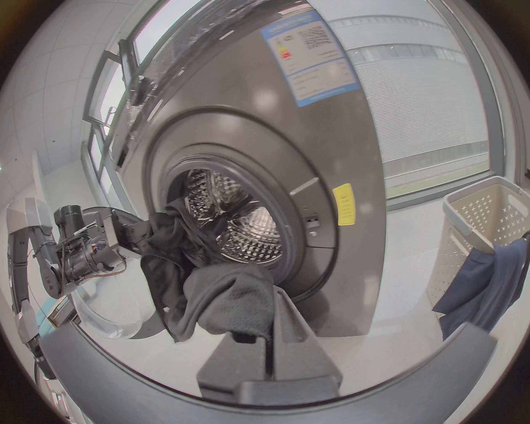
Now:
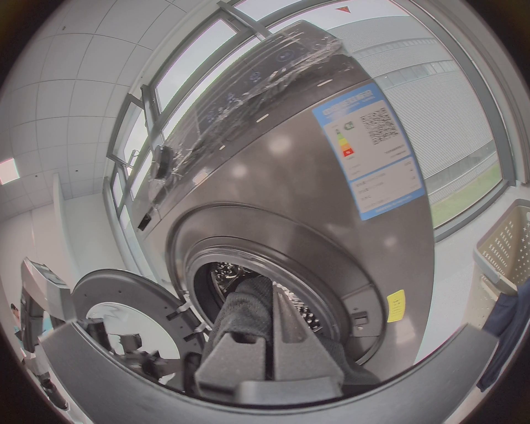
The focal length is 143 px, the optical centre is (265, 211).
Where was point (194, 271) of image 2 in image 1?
[167, 188]
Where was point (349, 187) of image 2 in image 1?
[286, 80]
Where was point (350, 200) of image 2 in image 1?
[288, 91]
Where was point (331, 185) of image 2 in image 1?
[272, 81]
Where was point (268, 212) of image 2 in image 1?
[224, 111]
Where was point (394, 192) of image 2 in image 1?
[327, 85]
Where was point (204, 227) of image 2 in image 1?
[174, 140]
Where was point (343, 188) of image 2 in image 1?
[282, 82]
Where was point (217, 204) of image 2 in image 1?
[185, 113]
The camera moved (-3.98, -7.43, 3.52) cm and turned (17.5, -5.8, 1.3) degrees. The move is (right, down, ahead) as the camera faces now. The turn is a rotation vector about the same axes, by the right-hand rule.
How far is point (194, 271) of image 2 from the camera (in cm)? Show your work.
In image 1: (167, 188)
Lens distortion: too large to triangulate
Depth ≈ 24.9 cm
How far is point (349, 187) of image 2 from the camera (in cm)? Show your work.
In image 1: (286, 80)
Lens distortion: too large to triangulate
Depth ≈ 11.3 cm
